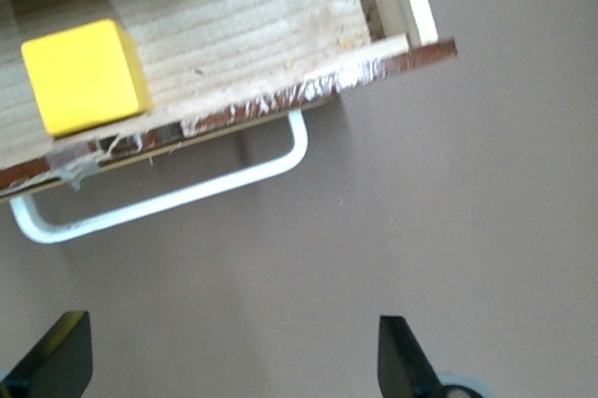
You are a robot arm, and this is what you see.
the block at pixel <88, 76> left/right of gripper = left
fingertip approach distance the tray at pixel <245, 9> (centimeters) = 16.1
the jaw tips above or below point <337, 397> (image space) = above
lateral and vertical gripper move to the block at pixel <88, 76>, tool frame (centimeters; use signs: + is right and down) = -8.4, -8.6
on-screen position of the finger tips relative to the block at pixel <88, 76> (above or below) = below
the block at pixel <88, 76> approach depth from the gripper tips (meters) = 0.101
